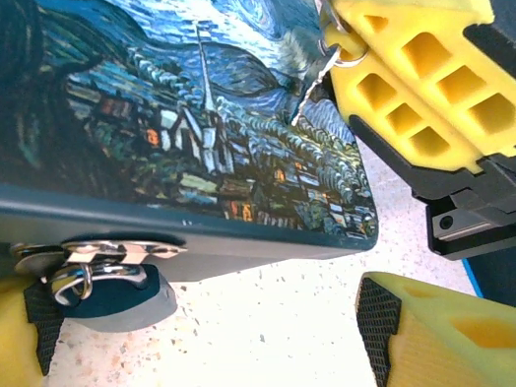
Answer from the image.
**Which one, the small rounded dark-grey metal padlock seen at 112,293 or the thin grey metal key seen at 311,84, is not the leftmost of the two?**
the thin grey metal key

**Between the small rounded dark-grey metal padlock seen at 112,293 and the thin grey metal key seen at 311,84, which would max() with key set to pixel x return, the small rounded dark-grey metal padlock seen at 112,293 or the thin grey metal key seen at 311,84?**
the thin grey metal key

